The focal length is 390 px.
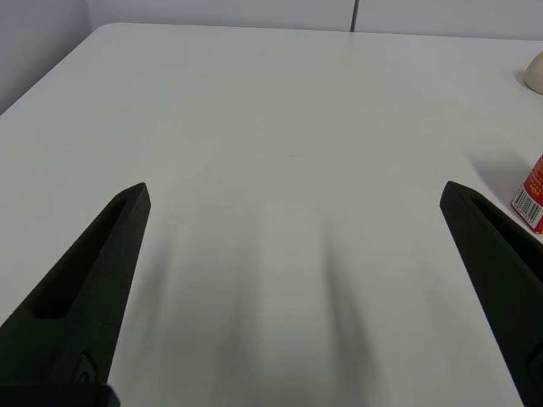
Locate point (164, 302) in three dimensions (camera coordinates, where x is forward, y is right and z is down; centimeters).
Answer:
(21.0, -5.8, 5.4)

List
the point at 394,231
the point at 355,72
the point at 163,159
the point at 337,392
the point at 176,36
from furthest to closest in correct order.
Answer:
the point at 176,36 > the point at 355,72 > the point at 163,159 > the point at 394,231 > the point at 337,392

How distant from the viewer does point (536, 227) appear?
0.265 m

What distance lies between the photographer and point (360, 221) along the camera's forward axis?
266 mm

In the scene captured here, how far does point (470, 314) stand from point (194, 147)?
0.770ft

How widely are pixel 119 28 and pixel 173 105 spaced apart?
255mm

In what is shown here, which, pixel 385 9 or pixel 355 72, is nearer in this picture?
pixel 355 72

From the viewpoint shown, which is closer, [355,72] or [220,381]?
[220,381]

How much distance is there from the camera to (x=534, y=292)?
8.0 centimetres

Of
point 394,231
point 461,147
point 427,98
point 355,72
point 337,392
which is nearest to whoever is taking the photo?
point 337,392

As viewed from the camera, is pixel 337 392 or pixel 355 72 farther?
pixel 355 72

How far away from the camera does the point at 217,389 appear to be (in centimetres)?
17.5

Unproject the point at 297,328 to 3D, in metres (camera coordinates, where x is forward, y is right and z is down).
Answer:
(0.201, 0.013, 0.066)

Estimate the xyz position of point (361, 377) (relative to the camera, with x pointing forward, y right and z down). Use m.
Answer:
(0.182, 0.043, 0.083)

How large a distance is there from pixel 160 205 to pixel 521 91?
42.4cm

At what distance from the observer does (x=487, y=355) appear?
193mm

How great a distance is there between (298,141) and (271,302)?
0.170 meters

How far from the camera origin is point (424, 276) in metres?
0.231

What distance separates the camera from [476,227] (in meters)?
0.104

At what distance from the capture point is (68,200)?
10.64 inches

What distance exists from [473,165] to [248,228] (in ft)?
0.662

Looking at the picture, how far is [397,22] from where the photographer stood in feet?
1.860

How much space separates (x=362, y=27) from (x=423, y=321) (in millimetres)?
488
